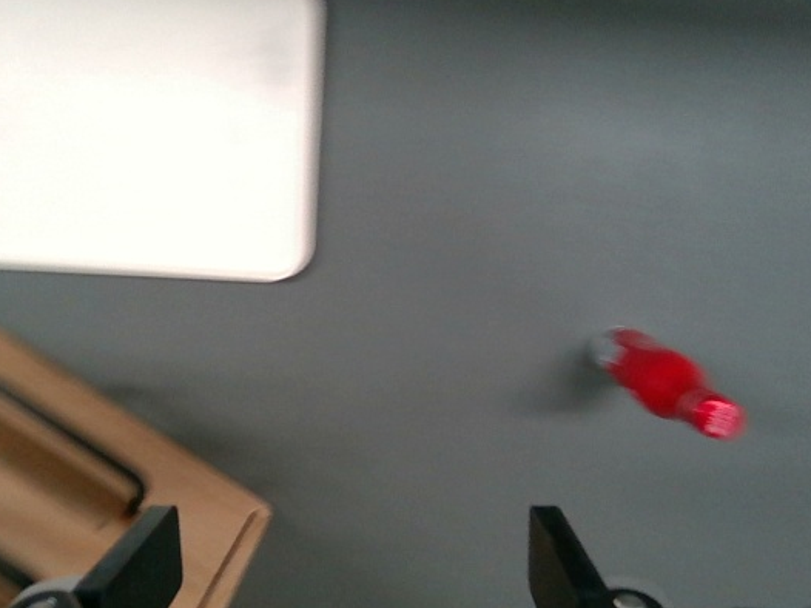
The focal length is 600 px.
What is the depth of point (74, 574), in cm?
39.1
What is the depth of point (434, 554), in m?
0.607
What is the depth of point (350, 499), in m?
0.599
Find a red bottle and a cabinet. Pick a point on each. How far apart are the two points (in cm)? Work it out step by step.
Red bottle: pixel (668, 385), depth ~ 43.2 cm
Cabinet: pixel (23, 483), depth ~ 43.3 cm
Gap across the image ~ 47.9 cm
Depth gap = 43.3 - 43.2 = 0.1 cm
Straight-line distance = sqrt(gap across the image**2 + depth gap**2) = sqrt(47.9**2 + 0.1**2) = 47.9 cm
